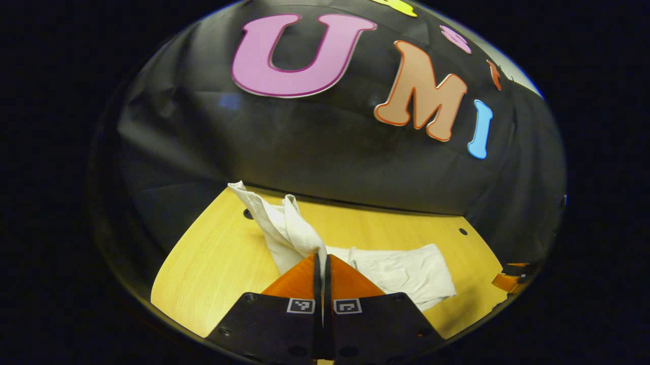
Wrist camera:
Measured from the camera, pixel column 283, row 156 is 407 millimeters away.
The camera sees pixel column 355, row 244 at a depth of 380 millimeters.
Pixel column 306, row 131 lies at roughly 357 millimeters from the camera.
From the lens, pixel column 315, row 89 is about 286 millimeters away.
Of the two, pixel column 345, row 127 and pixel column 361, row 99, the one nearest the camera is pixel column 361, row 99.
Pixel column 432, row 151 sits 373 millimeters from the camera.
